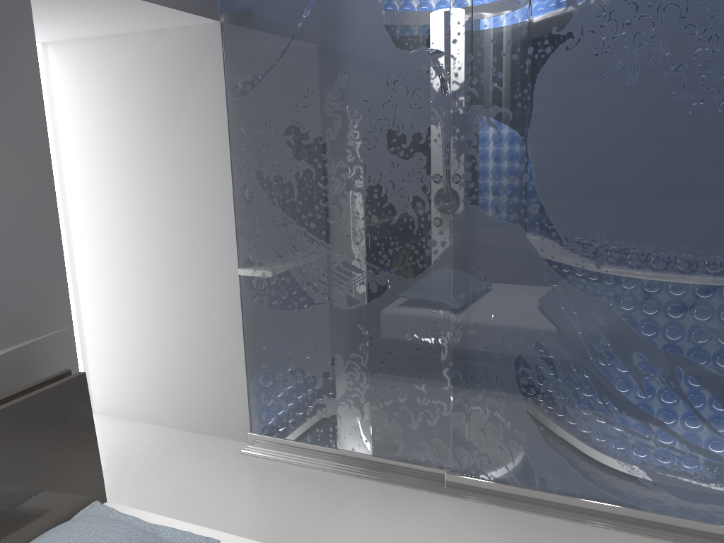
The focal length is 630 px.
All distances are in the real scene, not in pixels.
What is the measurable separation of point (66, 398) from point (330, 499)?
1.24m

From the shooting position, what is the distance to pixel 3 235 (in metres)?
1.86

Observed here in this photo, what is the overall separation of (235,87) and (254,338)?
115 centimetres

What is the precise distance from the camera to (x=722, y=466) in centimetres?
223

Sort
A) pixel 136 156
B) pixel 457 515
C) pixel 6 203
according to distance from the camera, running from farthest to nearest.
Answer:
pixel 136 156 → pixel 457 515 → pixel 6 203

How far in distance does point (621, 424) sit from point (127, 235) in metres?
2.45

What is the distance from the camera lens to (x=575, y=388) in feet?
7.84

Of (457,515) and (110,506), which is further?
(457,515)

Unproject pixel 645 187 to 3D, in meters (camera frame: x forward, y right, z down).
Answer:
(2.15, 0.97, -0.29)

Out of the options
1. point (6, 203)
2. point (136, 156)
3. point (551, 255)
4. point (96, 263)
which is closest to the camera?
point (6, 203)

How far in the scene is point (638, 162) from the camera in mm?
2142

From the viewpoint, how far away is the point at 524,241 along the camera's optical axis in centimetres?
235

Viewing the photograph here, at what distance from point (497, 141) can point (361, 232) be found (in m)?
0.68

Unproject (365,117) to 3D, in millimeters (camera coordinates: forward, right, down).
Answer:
(2531, 13, -624)

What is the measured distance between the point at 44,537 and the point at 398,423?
1.56m

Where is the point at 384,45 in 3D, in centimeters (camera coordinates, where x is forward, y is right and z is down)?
(244, 9, -88)

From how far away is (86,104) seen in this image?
313 centimetres

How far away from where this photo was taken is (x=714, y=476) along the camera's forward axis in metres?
2.25

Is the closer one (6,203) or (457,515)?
(6,203)

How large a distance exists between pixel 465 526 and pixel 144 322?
6.22 feet

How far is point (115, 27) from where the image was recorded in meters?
2.80

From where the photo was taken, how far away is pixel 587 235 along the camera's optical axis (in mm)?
2257

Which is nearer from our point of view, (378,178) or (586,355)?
(586,355)
